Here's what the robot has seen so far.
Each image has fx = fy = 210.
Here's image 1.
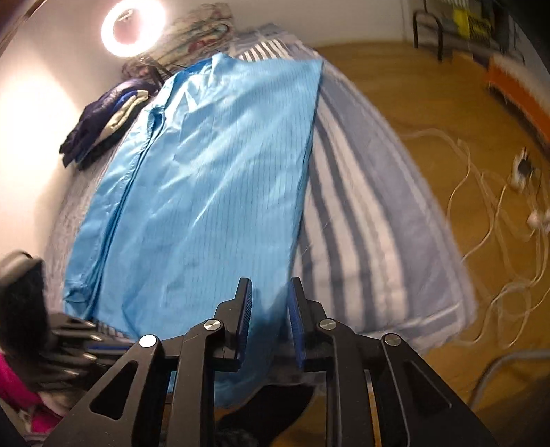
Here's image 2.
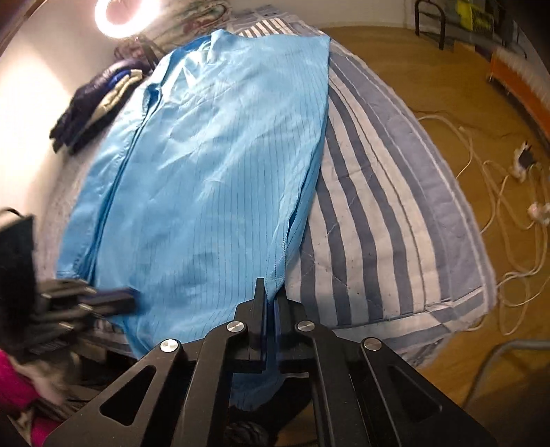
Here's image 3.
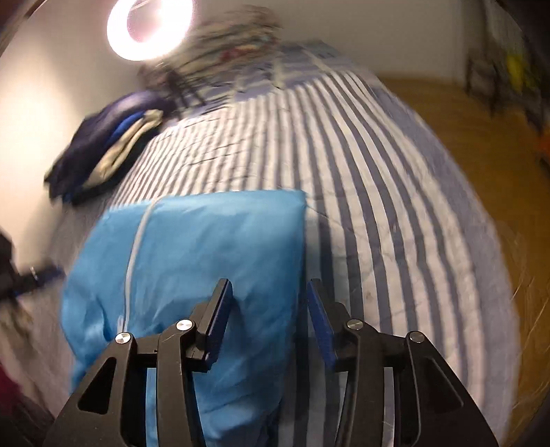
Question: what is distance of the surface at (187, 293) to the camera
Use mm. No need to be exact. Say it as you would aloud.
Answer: one hundred thirty-five millimetres

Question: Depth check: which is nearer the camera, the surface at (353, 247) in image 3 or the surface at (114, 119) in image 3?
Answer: the surface at (353, 247) in image 3

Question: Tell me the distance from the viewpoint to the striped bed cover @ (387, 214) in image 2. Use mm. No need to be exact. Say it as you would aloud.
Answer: one hundred thirty-eight millimetres

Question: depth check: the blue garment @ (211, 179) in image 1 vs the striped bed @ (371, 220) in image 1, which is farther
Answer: the blue garment

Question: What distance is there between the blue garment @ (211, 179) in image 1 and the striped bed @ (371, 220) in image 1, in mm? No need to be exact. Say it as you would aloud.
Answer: one hundred sixty-nine millimetres

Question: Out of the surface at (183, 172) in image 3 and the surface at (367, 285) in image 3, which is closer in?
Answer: the surface at (367, 285) in image 3

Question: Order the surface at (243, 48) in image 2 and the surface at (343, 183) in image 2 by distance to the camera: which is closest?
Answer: the surface at (343, 183) in image 2

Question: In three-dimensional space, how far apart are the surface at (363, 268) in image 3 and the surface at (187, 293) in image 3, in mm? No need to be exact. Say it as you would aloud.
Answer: one hundred thirty-five millimetres

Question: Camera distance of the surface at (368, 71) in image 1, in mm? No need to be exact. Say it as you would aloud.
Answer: eight hundred ninety-eight millimetres

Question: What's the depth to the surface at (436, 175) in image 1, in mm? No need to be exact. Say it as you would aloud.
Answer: five hundred five millimetres

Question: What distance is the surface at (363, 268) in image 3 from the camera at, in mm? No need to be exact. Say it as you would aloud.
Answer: one hundred fifty-eight millimetres

